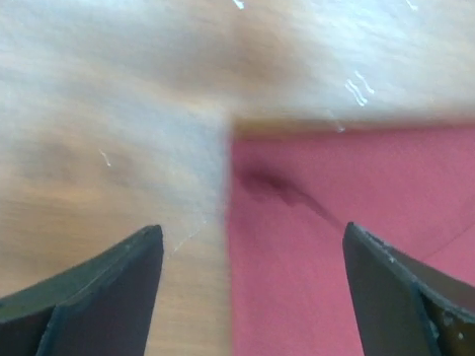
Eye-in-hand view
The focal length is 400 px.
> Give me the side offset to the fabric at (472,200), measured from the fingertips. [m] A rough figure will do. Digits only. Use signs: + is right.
0.14
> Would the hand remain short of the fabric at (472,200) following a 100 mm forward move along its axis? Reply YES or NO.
NO
